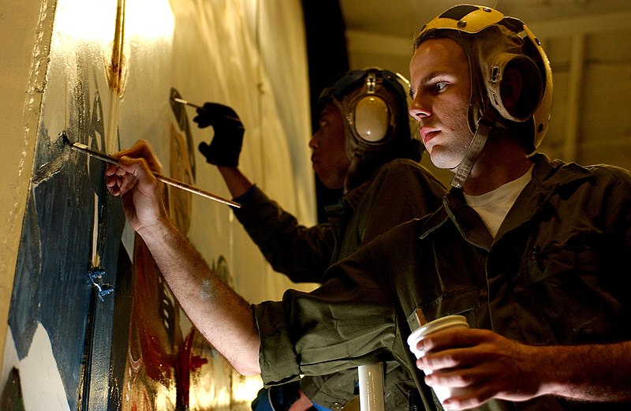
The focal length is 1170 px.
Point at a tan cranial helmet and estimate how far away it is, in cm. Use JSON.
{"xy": [488, 72], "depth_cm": 192.0}
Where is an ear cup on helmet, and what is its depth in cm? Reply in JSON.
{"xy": [526, 88], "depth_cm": 196.4}
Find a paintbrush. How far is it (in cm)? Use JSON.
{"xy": [157, 175], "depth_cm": 175.2}
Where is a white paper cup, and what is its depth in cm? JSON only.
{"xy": [431, 330], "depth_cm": 146.6}
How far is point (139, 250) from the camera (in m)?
1.845
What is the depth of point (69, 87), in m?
1.573
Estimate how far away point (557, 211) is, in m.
1.790
